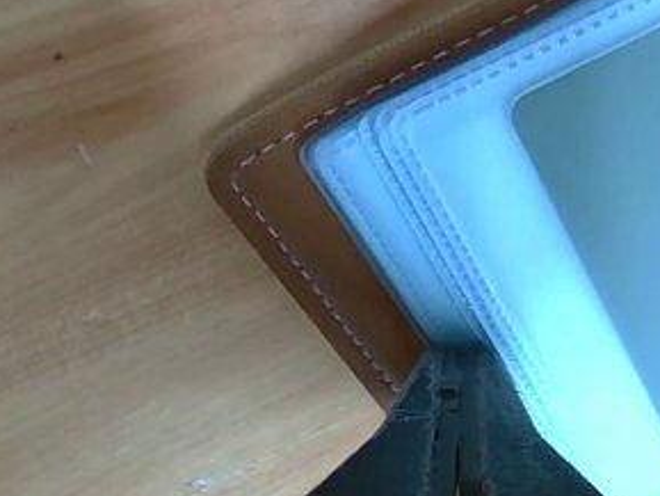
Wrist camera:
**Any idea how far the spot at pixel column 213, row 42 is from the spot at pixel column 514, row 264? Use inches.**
1.8 inches

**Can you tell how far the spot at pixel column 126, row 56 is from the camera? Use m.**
0.117 metres

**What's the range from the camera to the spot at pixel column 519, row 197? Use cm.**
12.3 centimetres

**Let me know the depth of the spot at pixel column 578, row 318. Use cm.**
13.4 centimetres

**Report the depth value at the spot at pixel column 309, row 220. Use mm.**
129 millimetres

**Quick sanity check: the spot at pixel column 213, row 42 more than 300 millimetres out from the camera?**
no

